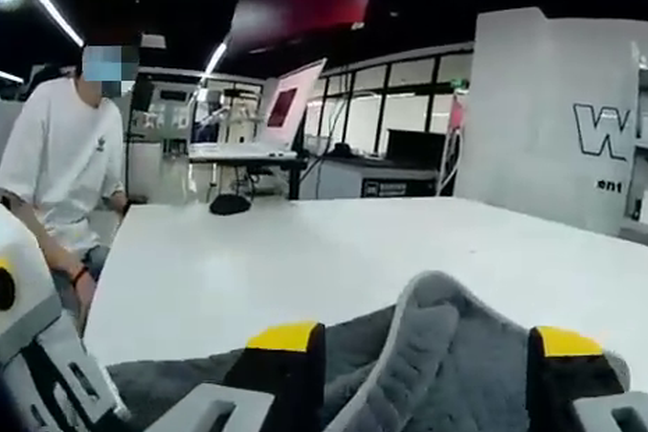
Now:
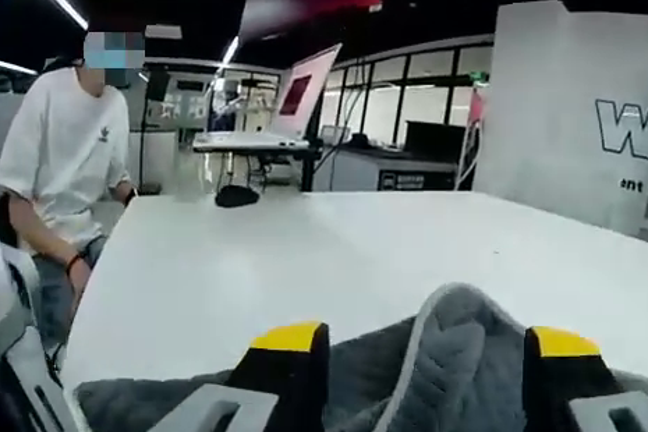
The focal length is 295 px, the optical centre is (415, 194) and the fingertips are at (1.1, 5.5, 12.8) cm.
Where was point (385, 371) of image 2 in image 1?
[372, 348]
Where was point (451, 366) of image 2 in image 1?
[428, 337]
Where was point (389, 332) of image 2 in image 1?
[375, 316]
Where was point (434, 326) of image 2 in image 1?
[413, 306]
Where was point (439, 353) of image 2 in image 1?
[417, 327]
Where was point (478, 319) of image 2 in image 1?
[452, 303]
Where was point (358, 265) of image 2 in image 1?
[346, 265]
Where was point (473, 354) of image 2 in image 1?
[447, 330]
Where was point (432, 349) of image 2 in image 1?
[412, 324]
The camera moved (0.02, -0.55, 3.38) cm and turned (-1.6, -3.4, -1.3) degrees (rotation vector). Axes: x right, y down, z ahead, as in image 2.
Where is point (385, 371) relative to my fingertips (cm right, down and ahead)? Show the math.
In image 1: (372, 348)
Lens distortion: too large to triangulate
Depth: about 18.6 cm
Right of the camera: about -2.2 cm
Down from the camera: about 12.8 cm
From the fingertips = (right, down, depth) - fingertips = (-2.2, 12.8, 18.6) - (1.1, 5.5, 12.8) = (-3.3, 7.3, 5.8) cm
Would closing now pinch that exact spot? no
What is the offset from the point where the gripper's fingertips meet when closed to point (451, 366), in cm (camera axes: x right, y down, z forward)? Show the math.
In image 1: (428, 337)
Lens distortion: too large to triangulate
Depth: about 16.3 cm
Right of the camera: about 2.2 cm
Down from the camera: about 10.8 cm
From the fingertips = (right, down, depth) - fingertips = (2.2, 10.8, 16.3) - (1.1, 5.5, 12.8) = (1.1, 5.3, 3.5) cm
Would closing now pinch that exact spot? no
